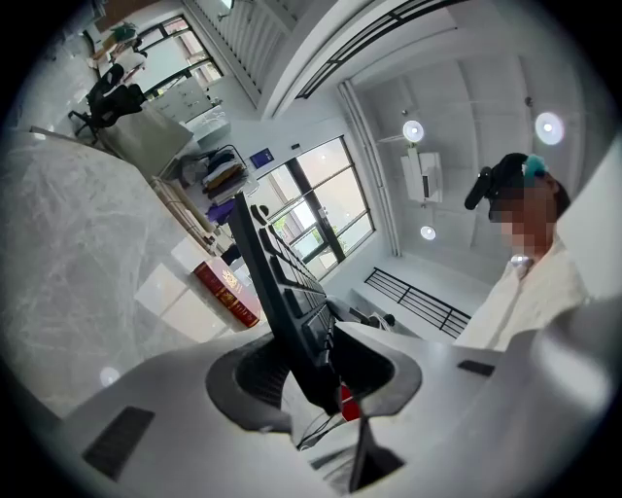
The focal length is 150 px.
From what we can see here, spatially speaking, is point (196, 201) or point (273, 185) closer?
point (196, 201)

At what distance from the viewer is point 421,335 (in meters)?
3.090

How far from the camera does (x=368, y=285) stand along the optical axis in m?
4.999

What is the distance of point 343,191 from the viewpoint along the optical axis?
13.760 feet

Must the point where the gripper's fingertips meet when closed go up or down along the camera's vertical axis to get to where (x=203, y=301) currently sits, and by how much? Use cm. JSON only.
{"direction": "down", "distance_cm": 8.7}

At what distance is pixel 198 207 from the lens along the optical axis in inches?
83.29

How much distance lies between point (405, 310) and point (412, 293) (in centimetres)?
68.9

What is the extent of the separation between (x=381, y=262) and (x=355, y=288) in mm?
1595

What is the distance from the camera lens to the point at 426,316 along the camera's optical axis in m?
3.404

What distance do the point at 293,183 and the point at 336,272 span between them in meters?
2.915

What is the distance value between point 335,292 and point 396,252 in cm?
296.1

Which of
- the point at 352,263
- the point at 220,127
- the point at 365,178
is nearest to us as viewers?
the point at 220,127

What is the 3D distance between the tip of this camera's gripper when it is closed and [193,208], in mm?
2640

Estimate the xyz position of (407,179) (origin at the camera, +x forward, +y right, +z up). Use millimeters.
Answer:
(3571, 2719, 2073)

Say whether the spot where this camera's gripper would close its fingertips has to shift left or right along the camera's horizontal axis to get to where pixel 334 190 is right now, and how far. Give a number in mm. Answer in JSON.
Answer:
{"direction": "right", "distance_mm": 608}

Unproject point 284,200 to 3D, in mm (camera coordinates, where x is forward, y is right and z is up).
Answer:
(3475, -719, 1241)

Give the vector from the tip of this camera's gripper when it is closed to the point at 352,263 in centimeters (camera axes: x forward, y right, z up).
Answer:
(470.7, 129.4, -34.9)

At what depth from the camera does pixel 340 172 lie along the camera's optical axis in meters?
3.930

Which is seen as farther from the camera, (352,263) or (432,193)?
(352,263)

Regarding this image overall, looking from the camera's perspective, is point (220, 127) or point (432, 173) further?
point (432, 173)

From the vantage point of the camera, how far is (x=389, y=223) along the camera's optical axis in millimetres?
4779

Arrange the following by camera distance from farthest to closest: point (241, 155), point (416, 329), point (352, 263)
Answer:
1. point (352, 263)
2. point (416, 329)
3. point (241, 155)

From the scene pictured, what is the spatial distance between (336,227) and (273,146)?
2.779 metres

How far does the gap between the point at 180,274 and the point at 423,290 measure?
5.419 meters

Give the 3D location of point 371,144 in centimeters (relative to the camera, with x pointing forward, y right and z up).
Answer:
(330.9, 157.5, 289.0)

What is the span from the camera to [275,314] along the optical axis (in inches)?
3.22

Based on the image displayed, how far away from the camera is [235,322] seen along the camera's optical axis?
1.353 feet
